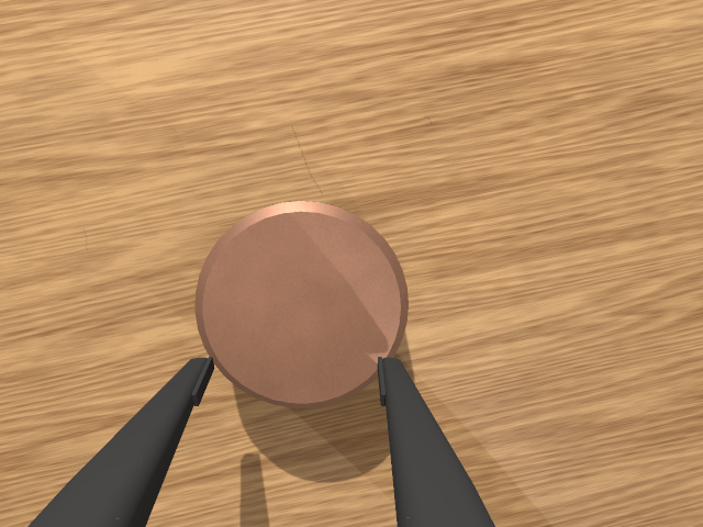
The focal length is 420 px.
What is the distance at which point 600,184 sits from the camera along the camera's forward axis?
0.656 feet

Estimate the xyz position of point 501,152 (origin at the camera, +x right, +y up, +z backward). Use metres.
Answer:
(0.070, 0.052, -0.194)

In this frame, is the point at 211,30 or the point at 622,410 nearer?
the point at 211,30

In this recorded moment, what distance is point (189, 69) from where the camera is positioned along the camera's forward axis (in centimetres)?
17.9

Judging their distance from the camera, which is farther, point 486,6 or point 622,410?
point 622,410

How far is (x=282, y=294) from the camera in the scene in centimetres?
16.1

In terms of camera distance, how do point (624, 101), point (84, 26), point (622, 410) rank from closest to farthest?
point (84, 26) → point (624, 101) → point (622, 410)

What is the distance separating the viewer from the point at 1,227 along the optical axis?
0.18 m

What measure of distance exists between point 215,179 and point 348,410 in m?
0.13

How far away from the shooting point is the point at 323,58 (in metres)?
0.18

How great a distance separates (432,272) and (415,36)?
0.350 ft

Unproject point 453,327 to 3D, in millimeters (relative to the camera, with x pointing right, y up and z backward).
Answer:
(50, -32, -205)

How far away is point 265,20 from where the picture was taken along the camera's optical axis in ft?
0.59

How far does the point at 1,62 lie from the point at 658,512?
38.9 centimetres

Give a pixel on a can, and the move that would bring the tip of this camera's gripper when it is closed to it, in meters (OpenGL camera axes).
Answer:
(301,304), offset (0.002, 0.022, -0.001)

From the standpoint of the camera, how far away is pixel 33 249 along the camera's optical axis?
18.5cm

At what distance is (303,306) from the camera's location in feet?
0.53

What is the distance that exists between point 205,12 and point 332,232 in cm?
11.1
